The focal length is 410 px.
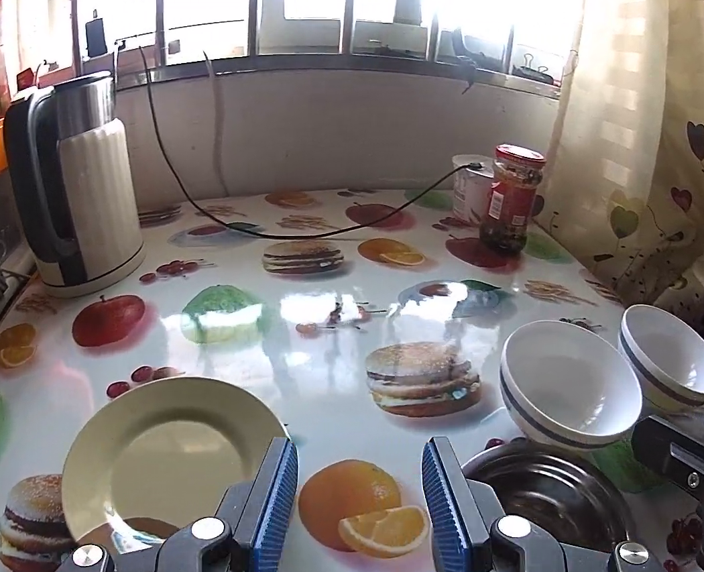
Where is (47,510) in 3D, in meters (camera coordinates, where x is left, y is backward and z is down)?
(0.213, -0.193, 0.144)

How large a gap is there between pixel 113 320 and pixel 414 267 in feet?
1.091

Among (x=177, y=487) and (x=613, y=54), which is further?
(x=613, y=54)

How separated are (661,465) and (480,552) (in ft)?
0.321

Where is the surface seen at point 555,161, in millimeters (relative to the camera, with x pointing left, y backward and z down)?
(-338, -613, -219)

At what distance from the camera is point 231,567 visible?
64 millimetres

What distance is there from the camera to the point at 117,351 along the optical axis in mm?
328

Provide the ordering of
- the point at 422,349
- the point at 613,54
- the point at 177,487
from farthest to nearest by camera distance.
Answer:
the point at 613,54, the point at 422,349, the point at 177,487

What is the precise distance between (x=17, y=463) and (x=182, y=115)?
52.0cm

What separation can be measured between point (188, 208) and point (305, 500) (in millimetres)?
503

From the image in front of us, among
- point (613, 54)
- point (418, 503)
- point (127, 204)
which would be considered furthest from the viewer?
point (613, 54)

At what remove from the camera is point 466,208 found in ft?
1.909

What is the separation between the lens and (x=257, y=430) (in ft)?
0.783

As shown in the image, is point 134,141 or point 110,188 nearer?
point 110,188

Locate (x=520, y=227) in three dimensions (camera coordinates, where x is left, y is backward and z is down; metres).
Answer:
(-0.217, -0.499, -0.080)

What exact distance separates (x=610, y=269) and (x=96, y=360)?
2.378ft

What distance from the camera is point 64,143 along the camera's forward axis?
31.8cm

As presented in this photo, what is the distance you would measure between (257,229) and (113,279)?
0.201m

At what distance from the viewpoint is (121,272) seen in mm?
424

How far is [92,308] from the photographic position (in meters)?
0.378

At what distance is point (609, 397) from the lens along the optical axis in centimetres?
25.5

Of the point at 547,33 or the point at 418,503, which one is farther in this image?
the point at 547,33

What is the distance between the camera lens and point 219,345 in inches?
13.53
